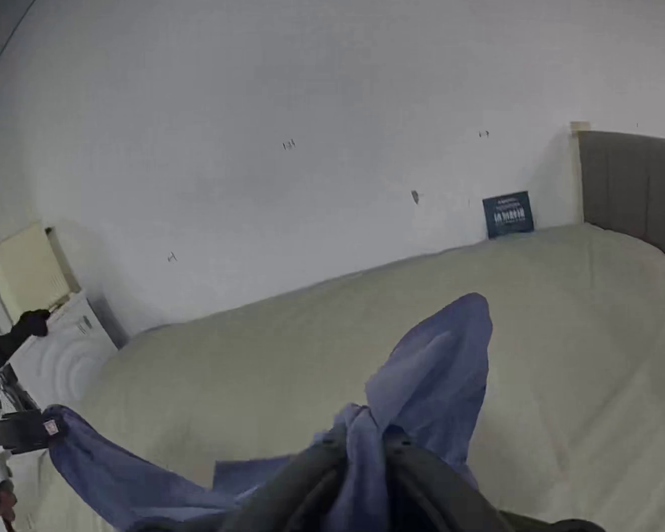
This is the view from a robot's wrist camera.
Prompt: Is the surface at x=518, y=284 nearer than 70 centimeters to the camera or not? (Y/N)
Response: Y

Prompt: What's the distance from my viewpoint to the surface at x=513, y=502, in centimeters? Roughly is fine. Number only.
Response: 19

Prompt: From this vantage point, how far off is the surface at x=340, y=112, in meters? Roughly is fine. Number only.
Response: 0.82

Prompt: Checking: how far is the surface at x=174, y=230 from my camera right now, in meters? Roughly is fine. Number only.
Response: 1.05

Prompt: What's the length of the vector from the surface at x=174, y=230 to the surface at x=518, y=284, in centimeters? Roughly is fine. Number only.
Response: 118

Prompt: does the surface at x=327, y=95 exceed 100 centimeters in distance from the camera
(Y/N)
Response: N

